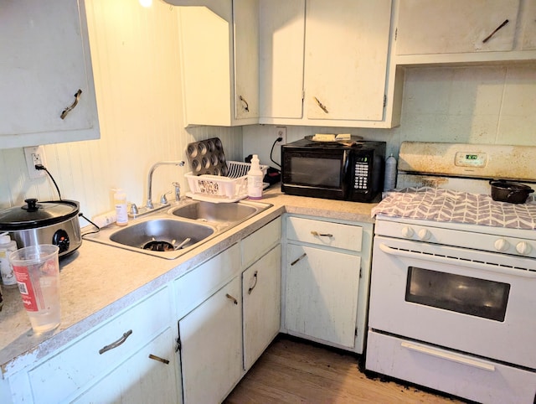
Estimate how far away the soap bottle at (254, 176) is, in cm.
210.4
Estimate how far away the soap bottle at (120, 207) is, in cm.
169.5
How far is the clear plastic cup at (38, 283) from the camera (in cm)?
93.3
